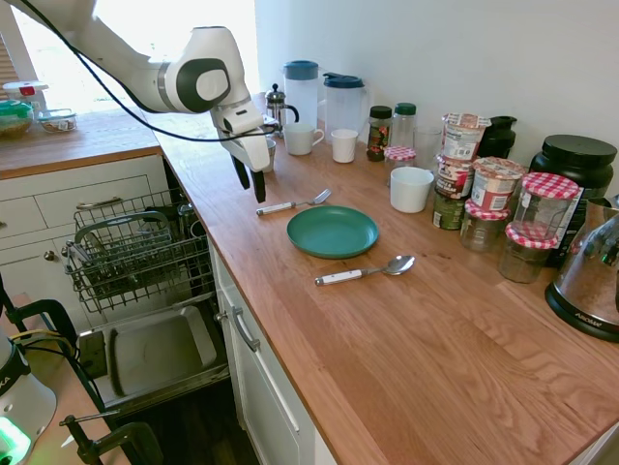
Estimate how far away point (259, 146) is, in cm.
71.5
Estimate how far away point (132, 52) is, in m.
0.64
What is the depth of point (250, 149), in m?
0.71
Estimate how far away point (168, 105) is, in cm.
64.3
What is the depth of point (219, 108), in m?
0.71
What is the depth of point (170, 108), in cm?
64.9
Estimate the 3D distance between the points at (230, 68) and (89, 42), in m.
0.22
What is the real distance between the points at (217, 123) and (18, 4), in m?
0.34
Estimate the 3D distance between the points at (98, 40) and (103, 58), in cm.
2.7
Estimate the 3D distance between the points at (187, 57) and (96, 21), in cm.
13.4
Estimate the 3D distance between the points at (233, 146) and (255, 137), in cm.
9.8
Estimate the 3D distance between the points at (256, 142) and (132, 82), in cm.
23.4
